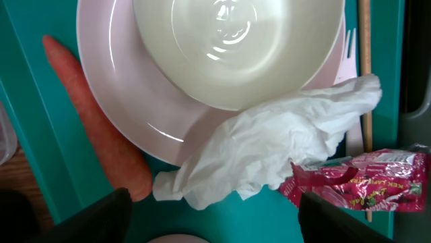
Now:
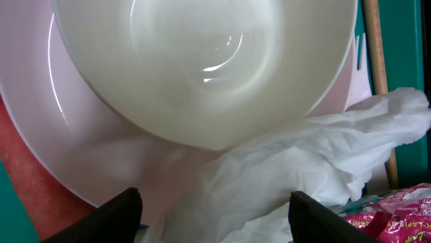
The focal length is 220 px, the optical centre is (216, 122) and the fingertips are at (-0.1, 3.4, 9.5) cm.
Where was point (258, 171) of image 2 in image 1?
[264, 125]
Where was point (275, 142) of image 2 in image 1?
[276, 106]
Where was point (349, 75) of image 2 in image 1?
[338, 60]
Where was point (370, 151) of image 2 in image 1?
[341, 117]
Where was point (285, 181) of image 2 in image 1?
[281, 133]
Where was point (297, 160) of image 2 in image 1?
[290, 122]
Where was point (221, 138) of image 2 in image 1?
[237, 102]
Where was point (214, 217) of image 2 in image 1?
[232, 154]
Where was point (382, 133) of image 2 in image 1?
[347, 103]
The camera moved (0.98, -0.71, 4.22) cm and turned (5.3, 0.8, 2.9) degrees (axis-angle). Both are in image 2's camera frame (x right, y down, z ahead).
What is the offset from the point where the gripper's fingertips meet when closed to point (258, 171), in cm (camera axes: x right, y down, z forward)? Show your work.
Match in image 1: (264, 125)
Lens distortion: small
Without the rotation = (264, 125) rotated by (-5.3, -0.8, -2.9) degrees = (262, 143)
Shift in y = 143 - 171 = -28 px
Pixels from centre = 143 - 122 = 21 px
Depth = (focal length * move down - pixels from centre * move ahead) / shift = (220 * (-0.71) - 21 * 4.22) / (-28) = (-156.2 - 88.62) / (-28) = -244.82 / (-28) = 8.7 cm
Right of the camera = (x - centre x) * depth / focal length = (258 - 216) * 8.7 / 220 = 1.7 cm
Down from the camera = (y - centre y) * depth / focal length = (171 - 122) * 8.7 / 220 = 1.9 cm
Offset = (right, down, depth) - fingertips = (1.7, 1.9, 8.7) - (-0.1, 3.4, 9.5) = (1.8, -1.5, -0.8) cm
Is that point where the fingertips would close? maybe
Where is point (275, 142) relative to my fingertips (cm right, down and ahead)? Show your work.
Match in image 1: (276, 106)
Lens distortion: small
Without the rotation = (276, 106) rotated by (-5.3, -0.8, -2.9) degrees = (272, 123)
Shift in y = 123 - 142 = -19 px
Pixels from centre = 123 - 122 = 1 px
Depth = (focal length * move down - pixels from centre * move ahead) / shift = (220 * (-0.71) - 1 * 4.22) / (-19) = (-156.2 - 4.22) / (-19) = -160.42 / (-19) = 8.4 cm
Right of the camera = (x - centre x) * depth / focal length = (275 - 216) * 8.4 / 220 = 2.3 cm
Down from the camera = (y - centre y) * depth / focal length = (142 - 122) * 8.4 / 220 = 0.8 cm
Offset = (right, down, depth) - fingertips = (2.3, 0.8, 8.4) - (-0.1, 3.4, 9.5) = (2.4, -2.6, -1.1) cm
Is that point where the fingertips would close? no
